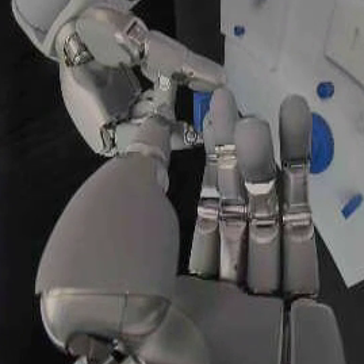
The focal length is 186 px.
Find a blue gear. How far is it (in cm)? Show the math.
Location: (318, 142)
Opposite edges: (322, 118), (322, 172)
Size in the image = 172 − 118 = 54 px
Physical size ≈ 4.8 cm
Depth = focal length × physical size / size in the image = 186 × 4.8 / 54 = 16.5 cm
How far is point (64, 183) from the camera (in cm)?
81.0
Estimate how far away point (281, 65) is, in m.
0.199
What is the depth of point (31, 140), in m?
1.010
